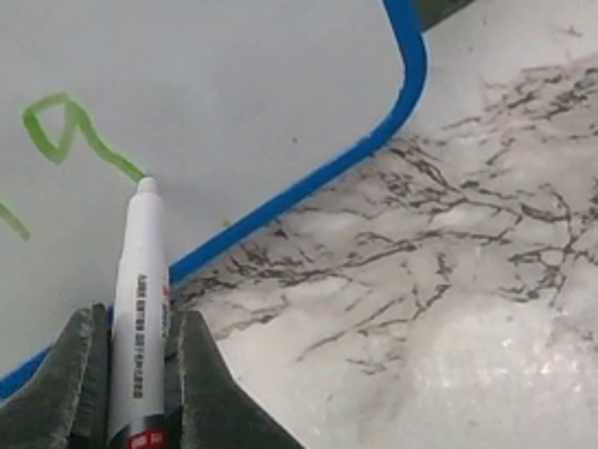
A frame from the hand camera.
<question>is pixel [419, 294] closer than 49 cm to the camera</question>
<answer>Yep.</answer>
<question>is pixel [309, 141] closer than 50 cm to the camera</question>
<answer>Yep.</answer>
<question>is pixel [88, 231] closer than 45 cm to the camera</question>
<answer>Yep.</answer>
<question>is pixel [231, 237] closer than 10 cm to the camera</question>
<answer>Nope.</answer>
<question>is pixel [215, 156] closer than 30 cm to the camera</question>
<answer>Yep.</answer>
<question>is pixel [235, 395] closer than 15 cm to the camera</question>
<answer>Yep.</answer>
